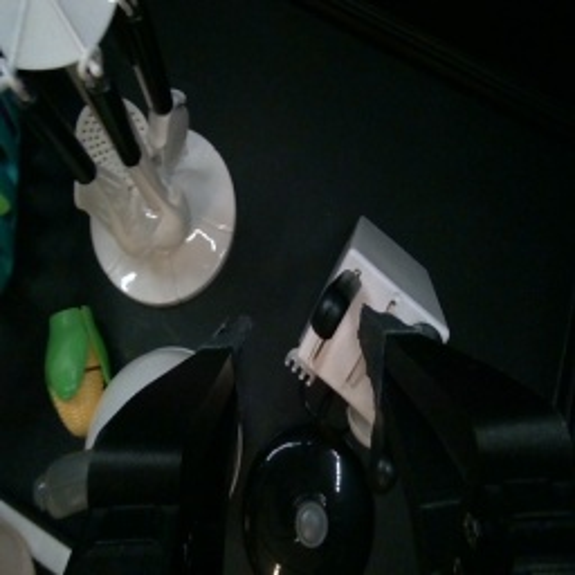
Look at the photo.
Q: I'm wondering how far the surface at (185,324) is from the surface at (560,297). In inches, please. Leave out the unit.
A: 14.5
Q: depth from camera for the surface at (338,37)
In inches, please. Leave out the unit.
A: 15.3
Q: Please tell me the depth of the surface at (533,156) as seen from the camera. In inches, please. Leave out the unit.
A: 14.6
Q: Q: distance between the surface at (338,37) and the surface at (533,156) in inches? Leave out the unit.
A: 9.1
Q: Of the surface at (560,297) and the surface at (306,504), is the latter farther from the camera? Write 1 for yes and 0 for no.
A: 0
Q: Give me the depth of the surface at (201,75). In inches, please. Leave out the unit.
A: 14.8
